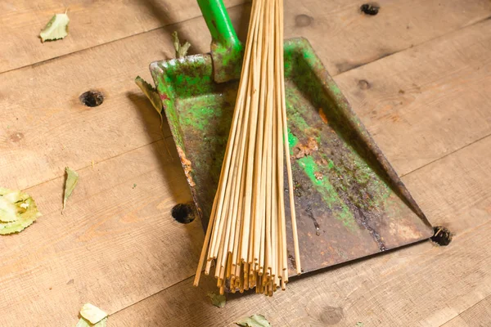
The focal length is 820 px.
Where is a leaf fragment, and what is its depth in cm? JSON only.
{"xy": [69, 185], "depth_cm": 90.8}
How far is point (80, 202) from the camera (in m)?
0.900
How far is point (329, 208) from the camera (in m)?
0.897
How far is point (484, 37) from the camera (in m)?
1.103
